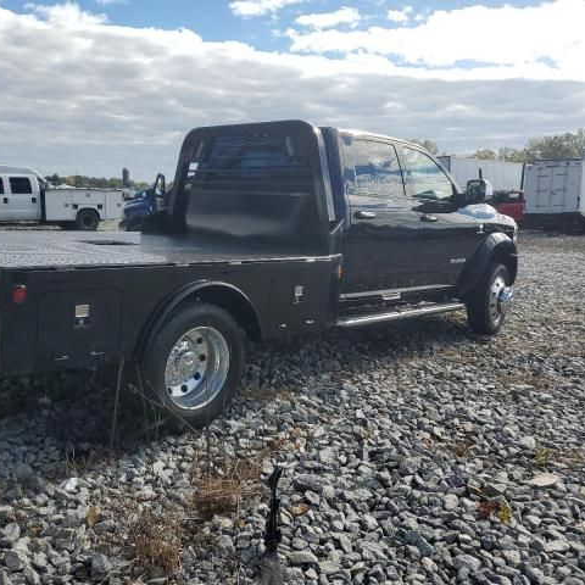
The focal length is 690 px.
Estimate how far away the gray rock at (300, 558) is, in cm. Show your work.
Opposite edges: (287, 559), (316, 556)
Physical span ≈ 13.6 cm
Apparent span = √((316 − 287)² + (559 − 556)²) = 29 px
Distance from the camera = focal length × physical span / apparent span = 690 × 13.6 / 29 = 323.6 cm
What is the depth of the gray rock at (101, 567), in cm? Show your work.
Opposite edges: (101, 553), (101, 579)
Physical span ≈ 11.6 cm
Apparent span = 579 − 553 = 26 px
Distance from the camera = focal length × physical span / apparent span = 690 × 11.6 / 26 = 307.8 cm
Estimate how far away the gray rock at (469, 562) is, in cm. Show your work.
Opposite edges: (454, 560), (481, 563)
Physical span ≈ 12.5 cm
Apparent span = √((481 − 454)² + (563 − 560)²) = 27 px
Distance from the camera = focal length × physical span / apparent span = 690 × 12.5 / 27 = 319.4 cm
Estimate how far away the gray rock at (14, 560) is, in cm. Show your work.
Opposite edges: (3, 560), (28, 560)
Physical span ≈ 10.9 cm
Apparent span = 28 − 3 = 25 px
Distance from the camera = focal length × physical span / apparent span = 690 × 10.9 / 25 = 300.8 cm
